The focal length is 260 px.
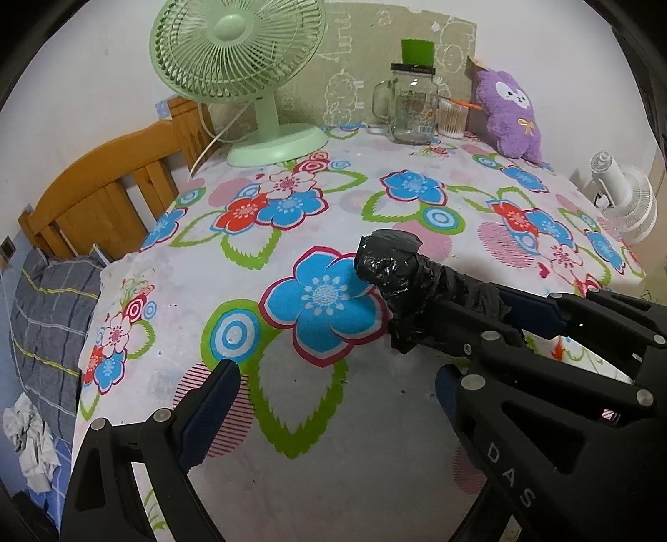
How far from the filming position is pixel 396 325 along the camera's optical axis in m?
0.13

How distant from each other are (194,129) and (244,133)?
0.363 feet

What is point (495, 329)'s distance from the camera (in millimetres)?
83

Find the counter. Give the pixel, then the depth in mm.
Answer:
[333, 458], 111 mm

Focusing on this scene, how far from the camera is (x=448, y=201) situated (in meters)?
0.25

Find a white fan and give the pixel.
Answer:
(625,200)

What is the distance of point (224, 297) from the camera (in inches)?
7.13

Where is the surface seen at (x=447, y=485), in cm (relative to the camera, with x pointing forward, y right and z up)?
(9.5, 5.7, -10.0)

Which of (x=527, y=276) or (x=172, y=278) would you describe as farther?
(x=172, y=278)

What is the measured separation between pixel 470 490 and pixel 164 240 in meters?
0.34

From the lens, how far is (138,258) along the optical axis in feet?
0.74

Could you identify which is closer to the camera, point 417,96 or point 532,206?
point 532,206

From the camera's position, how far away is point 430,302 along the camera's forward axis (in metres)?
0.12

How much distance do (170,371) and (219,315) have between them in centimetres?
5.5

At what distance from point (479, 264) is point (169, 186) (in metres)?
0.64

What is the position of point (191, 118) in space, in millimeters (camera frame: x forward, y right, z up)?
(358, -283, 338)

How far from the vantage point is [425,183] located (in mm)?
272

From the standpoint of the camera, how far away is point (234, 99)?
0.24 m

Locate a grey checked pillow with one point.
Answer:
(45, 316)

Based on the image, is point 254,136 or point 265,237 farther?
point 254,136
